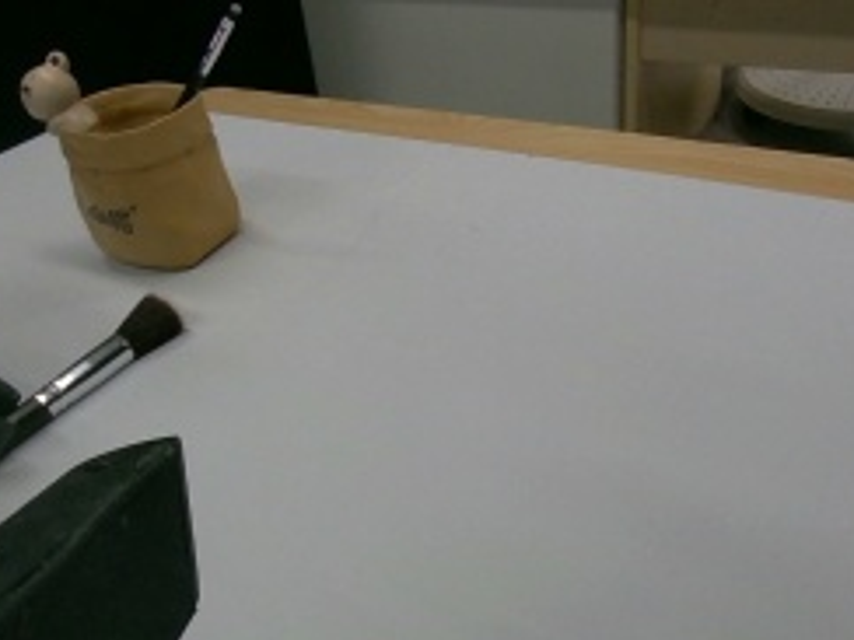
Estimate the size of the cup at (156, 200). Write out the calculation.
True size ≈ 10.3 cm
Opposite edges: (118, 87), (178, 266)
Apparent size = sqrt((178 - 118)^2 + (266 - 87)^2) = 189 px
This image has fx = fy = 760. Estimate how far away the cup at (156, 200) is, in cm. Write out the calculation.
Distance = focal length * true size / apparent size = 760 * 10.3 / 189 = 41.4 cm
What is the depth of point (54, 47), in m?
1.123
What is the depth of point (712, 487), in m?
0.255
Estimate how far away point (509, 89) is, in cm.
154.6
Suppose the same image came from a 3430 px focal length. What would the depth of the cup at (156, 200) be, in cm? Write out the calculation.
Distance = focal length * true size / apparent size = 3430 * 10.3 / 189 = 186.9 cm
